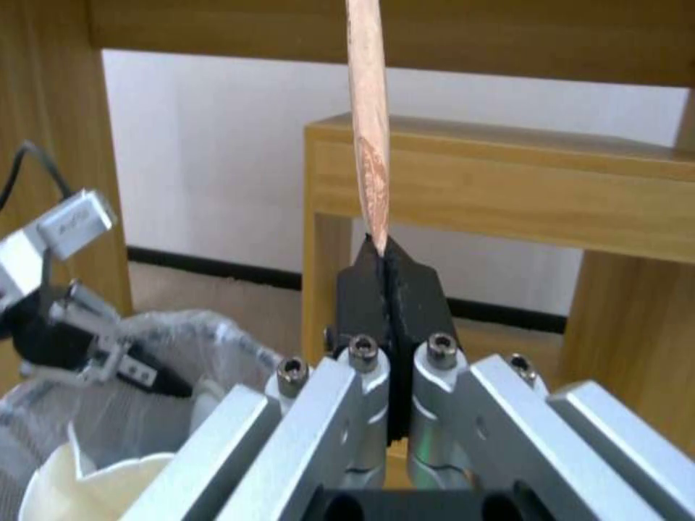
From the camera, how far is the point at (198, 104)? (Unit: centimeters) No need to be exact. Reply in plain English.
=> The point at (198, 104) appears at a camera distance of 108 cm.
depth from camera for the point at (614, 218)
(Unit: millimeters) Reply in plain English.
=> Along the camera's viewing axis, the point at (614, 218) is 440 mm out.
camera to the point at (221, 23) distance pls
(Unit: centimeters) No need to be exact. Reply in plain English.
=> The camera is separated from the point at (221, 23) by 76 cm.
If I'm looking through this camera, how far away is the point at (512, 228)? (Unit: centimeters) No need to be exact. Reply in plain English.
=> The point at (512, 228) sits 46 cm from the camera.
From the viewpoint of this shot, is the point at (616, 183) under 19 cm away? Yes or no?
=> No
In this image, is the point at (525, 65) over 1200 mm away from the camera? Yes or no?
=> No
